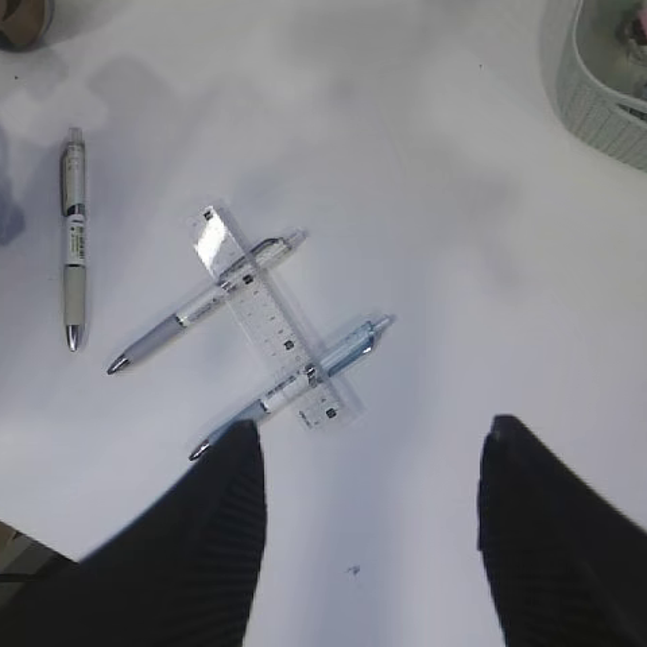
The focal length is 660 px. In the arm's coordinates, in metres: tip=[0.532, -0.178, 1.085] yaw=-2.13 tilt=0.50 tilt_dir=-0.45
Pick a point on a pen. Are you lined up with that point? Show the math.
Pen: at (360, 343)
Going straight down, the gripper lands at: (387, 370)
Error right in the image ≈ -0.016 m
Error up in the image ≈ 0.017 m
Image right, in the arm's axes = (cos(yaw), sin(yaw)) = (cos(-2.13), sin(-2.13)) = (-0.531, -0.848)
Image up, in the arm's axes = (-sin(yaw), cos(yaw)) = (0.848, -0.531)
Move = error right × image right + error up × image up = -0.016 × (-0.531, -0.848) + 0.017 × (0.848, -0.531) = (0.023, 0.005) m
New position = tip + move = (0.532, -0.178) + (0.023, 0.005) = (0.555, -0.173) m
Distance to move = √(0.023² + 0.005²) = 0.024 m
Lined up (within 0.02 m)? 0.024 ≥ 0.02, so no
